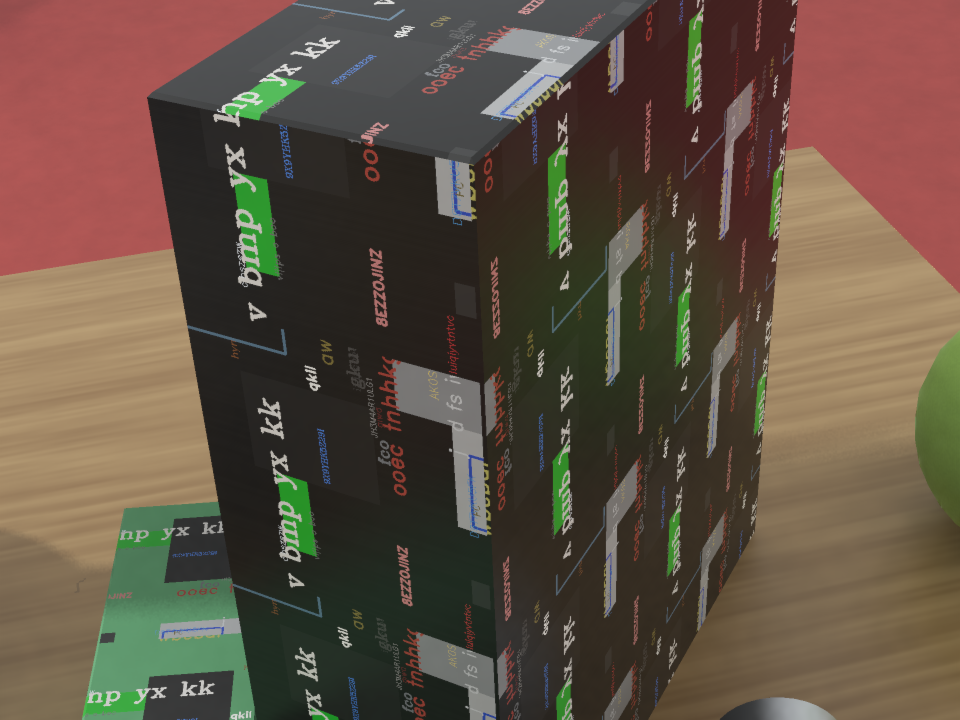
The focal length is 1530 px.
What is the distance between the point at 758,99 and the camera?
1.180ft

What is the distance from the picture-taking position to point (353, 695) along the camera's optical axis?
32.2 centimetres

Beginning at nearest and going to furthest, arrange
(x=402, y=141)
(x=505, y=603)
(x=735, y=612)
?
(x=402, y=141) < (x=505, y=603) < (x=735, y=612)

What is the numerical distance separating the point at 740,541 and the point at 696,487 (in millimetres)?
65

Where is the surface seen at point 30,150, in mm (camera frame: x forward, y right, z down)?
(2299, -674, -314)

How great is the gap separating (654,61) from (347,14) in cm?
5.9

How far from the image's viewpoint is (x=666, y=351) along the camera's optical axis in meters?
0.342

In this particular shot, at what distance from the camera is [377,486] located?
28.3 cm

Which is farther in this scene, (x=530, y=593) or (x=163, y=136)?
(x=530, y=593)

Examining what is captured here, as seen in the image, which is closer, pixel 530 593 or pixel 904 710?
pixel 530 593

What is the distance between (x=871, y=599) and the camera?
439mm

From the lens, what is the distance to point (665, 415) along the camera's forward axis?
353mm

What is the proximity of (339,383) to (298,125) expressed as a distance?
0.164 ft

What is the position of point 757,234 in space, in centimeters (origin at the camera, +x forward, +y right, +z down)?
(38.7, 7.0, -3.2)

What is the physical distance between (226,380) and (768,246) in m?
0.169

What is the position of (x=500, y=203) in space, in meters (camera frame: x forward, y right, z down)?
(0.245, 0.003, -0.025)

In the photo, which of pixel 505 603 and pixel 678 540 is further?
pixel 678 540

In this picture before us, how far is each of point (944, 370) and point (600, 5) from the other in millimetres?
199

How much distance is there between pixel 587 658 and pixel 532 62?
5.68 inches

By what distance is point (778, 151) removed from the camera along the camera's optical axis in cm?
38.6

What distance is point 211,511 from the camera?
0.410 metres

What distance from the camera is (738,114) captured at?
0.348 meters

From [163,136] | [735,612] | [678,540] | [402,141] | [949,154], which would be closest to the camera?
[402,141]
